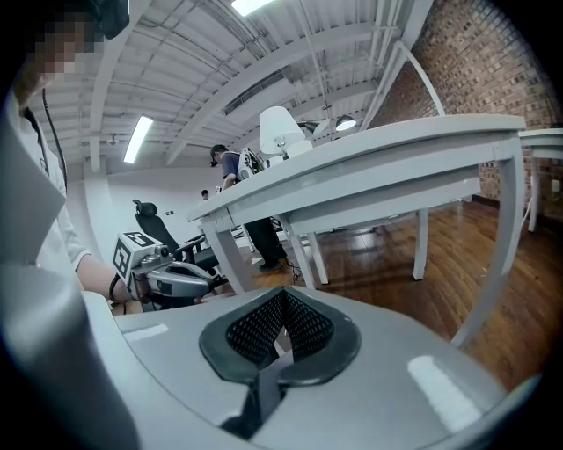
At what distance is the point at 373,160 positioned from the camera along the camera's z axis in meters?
0.156

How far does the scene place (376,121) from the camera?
300.6 centimetres

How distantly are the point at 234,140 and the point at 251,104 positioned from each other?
182.5cm

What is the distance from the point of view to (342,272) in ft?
3.274

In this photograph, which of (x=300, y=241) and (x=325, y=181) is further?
(x=300, y=241)

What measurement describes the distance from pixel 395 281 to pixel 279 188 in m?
0.982

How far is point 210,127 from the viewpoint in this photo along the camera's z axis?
2609 mm

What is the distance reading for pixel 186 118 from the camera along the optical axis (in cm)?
198.7

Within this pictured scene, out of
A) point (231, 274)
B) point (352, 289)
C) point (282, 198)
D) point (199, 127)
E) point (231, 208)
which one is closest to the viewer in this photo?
point (282, 198)

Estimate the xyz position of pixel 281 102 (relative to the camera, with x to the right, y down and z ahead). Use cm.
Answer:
(-3.1, -273.1, 241.1)

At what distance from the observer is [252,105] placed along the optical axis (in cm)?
217.0

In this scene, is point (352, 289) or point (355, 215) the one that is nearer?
point (355, 215)

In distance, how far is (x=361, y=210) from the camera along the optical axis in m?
0.226

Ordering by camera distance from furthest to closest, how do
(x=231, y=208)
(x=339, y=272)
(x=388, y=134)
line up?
(x=339, y=272), (x=231, y=208), (x=388, y=134)

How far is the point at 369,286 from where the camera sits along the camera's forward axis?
2.445 ft

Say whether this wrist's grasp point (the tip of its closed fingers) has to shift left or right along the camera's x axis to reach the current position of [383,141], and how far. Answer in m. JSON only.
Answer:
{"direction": "right", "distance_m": 0.127}

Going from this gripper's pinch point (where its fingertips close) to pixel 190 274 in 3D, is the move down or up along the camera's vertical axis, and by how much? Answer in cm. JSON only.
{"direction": "down", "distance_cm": 4.3}

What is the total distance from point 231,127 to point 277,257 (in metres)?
3.573

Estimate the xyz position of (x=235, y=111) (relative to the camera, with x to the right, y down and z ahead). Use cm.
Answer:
(-96.0, -226.6, 215.2)

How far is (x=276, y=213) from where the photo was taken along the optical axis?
0.786ft

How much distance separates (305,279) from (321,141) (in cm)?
542.4

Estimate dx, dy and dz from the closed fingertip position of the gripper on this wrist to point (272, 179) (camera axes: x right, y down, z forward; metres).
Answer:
(-0.008, -0.116, 0.084)

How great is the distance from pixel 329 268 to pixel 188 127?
364.0 centimetres

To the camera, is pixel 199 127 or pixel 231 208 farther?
pixel 199 127

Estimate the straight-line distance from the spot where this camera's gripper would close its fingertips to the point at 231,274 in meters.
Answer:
0.286

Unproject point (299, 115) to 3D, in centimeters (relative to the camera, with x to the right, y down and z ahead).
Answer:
(45.9, -286.7, 298.5)
